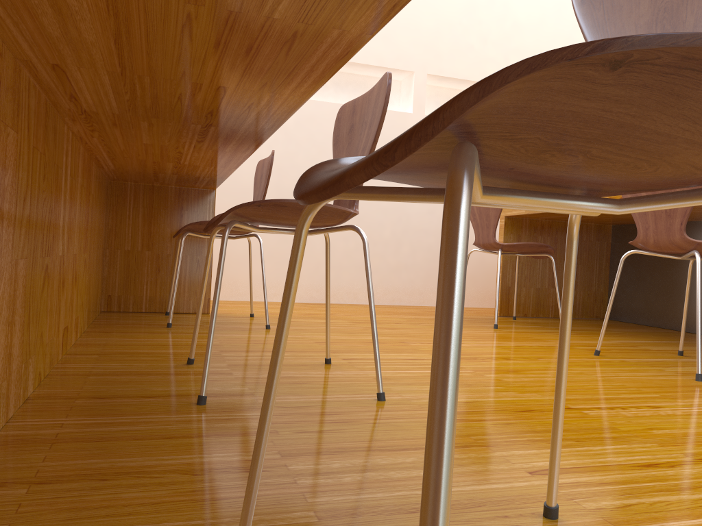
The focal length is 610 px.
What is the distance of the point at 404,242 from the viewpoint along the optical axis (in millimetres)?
3815

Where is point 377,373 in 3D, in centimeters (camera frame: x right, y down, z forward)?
(5, 23, 125)

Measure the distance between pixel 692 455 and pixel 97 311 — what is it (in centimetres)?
209

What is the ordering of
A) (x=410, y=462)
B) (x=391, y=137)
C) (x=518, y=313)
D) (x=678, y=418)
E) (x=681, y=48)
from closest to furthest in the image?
(x=681, y=48) → (x=410, y=462) → (x=678, y=418) → (x=518, y=313) → (x=391, y=137)

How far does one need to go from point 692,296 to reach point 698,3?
114 inches

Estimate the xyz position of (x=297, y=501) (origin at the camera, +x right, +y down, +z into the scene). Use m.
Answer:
(-0.06, 0.28, 0.71)

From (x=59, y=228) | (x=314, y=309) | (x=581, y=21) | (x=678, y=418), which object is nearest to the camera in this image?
(x=581, y=21)

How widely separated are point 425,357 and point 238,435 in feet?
3.11

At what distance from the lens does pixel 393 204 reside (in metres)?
3.79

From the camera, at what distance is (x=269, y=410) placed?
0.58 metres

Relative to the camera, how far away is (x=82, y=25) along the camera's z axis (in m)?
0.75

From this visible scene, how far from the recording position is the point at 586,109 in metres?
0.29

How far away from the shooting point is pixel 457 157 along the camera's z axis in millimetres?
279

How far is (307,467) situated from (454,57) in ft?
11.6

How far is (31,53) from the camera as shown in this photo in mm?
872

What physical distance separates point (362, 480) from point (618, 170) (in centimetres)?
56

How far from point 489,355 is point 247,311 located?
1379mm

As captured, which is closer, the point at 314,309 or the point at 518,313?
the point at 314,309

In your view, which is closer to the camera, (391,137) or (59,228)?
(59,228)

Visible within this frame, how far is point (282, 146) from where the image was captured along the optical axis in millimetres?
3565

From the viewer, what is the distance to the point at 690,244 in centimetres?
178

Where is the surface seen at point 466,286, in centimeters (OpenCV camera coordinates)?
(75, 15, 395)

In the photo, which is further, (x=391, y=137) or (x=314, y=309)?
(x=391, y=137)
